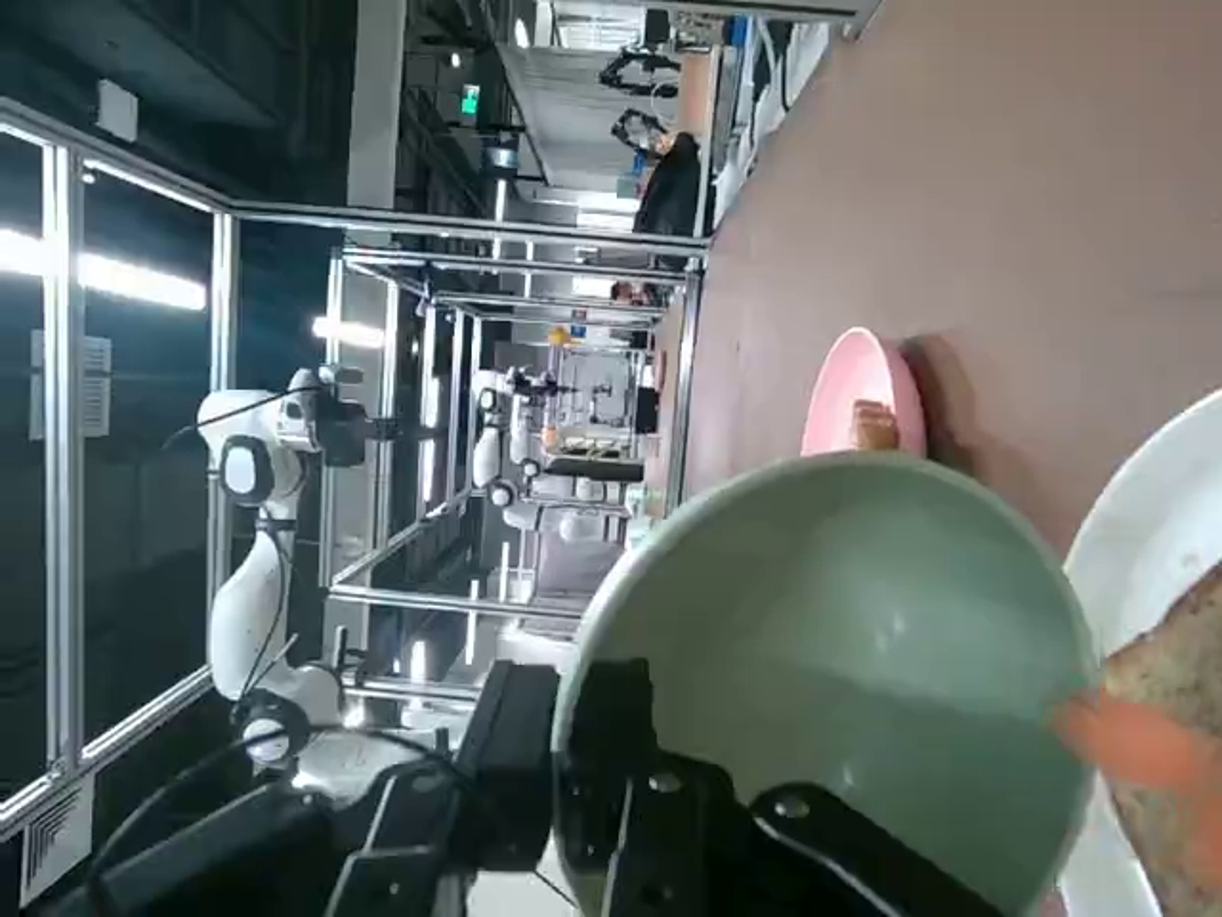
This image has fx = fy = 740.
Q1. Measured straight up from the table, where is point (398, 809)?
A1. Roughly 18.9 centimetres.

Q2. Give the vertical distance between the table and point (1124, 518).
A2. Roughly 1.8 centimetres.

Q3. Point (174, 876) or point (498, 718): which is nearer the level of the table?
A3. Point (498, 718).

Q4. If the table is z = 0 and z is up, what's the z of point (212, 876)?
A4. Roughly 20.9 centimetres.

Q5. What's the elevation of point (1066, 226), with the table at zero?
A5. Roughly 0.0 centimetres.

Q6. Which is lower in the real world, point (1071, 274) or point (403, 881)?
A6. Point (1071, 274).

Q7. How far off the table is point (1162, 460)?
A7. Roughly 1.9 centimetres.

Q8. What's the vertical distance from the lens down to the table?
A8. Roughly 16.4 centimetres.

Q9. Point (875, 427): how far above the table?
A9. Roughly 4.3 centimetres.

